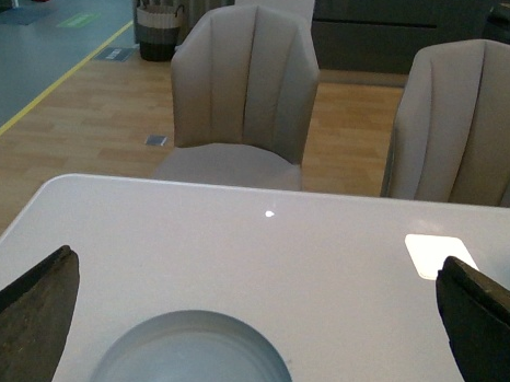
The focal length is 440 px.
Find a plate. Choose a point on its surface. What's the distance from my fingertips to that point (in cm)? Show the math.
Where the fingertips would meet: at (254, 265), depth ≈ 10.2 cm
Plate: at (190, 369), depth ≈ 45.8 cm
Forward = object depth - fingertip depth = 45.8 - 10.2 = 35.6 cm
Right of the fingertips ≈ -3.5 cm
Down from the fingertips ≈ 18.5 cm
Distance = sqrt(forward^2 + right^2 + down^2) = sqrt(35.6^2 + (-3.5)^2 + 18.5^2) = 40.3 cm
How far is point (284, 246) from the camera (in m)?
0.652
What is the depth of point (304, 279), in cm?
58.7
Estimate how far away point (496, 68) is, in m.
1.014
